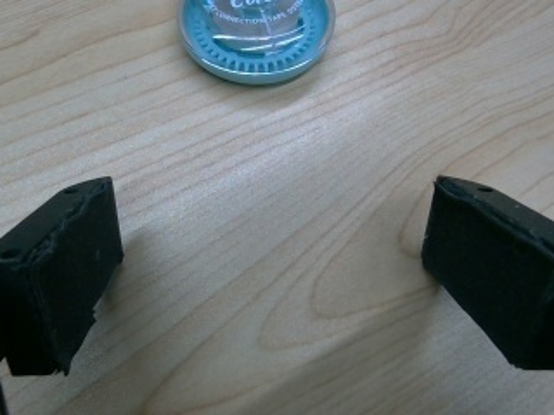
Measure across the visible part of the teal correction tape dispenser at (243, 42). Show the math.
Real size: about 4.7 cm
Opposite edges: (186, 42), (326, 42)
Apparent size = 326 - 186 = 140 px
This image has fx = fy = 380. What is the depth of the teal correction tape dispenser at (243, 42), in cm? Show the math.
Distance from the camera = focal length * real size / apparent size = 380 * 4.7 / 140 = 12.8 cm
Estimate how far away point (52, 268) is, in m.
0.065
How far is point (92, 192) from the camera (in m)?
0.080
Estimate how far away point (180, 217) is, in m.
0.107
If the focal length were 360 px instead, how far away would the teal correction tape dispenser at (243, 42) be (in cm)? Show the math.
Distance from the camera = focal length * real size / apparent size = 360 * 4.7 / 140 = 12.1 cm
